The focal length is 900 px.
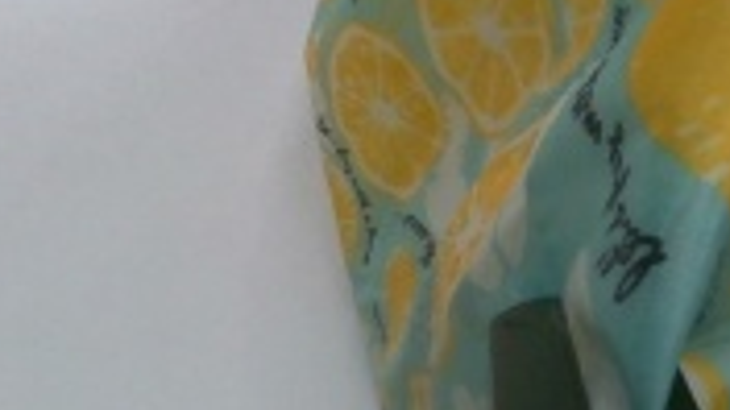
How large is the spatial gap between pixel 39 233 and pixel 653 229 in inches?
11.27

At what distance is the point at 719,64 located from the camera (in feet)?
0.265

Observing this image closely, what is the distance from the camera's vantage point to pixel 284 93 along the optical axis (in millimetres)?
358

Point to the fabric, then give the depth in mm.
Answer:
(595,238), 89 mm

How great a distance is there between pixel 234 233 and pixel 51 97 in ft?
0.280

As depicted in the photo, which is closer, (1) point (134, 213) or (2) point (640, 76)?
(2) point (640, 76)

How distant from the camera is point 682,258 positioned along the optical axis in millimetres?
78

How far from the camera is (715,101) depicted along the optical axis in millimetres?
80

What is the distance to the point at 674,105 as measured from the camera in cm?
8.2

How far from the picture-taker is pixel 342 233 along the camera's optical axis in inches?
12.08

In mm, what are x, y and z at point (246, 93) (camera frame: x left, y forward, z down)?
(43, 357, -41)

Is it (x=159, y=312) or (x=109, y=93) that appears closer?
(x=159, y=312)

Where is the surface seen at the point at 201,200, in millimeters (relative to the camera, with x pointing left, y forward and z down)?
(58, 338, -1)

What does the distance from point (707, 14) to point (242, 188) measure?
26.9 centimetres

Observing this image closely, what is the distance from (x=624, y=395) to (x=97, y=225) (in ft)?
0.913

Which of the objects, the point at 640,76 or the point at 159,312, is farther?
the point at 159,312

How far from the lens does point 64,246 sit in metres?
0.329

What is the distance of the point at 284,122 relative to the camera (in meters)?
0.353
